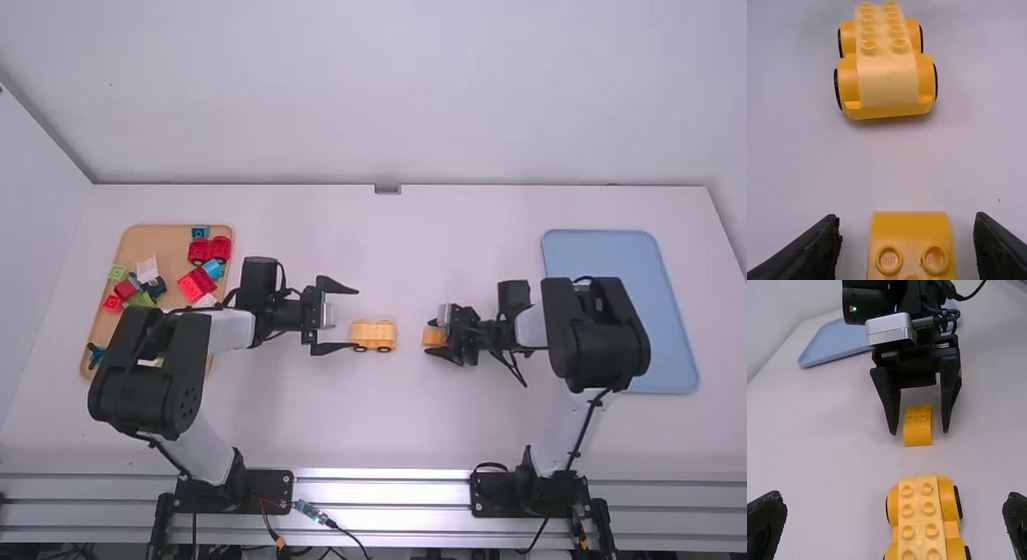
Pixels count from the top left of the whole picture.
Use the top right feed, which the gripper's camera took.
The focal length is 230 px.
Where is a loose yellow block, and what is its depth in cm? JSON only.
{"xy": [912, 233], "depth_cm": 8.5}
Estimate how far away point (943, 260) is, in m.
0.079
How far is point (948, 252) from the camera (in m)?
0.081
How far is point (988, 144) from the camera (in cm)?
13.8
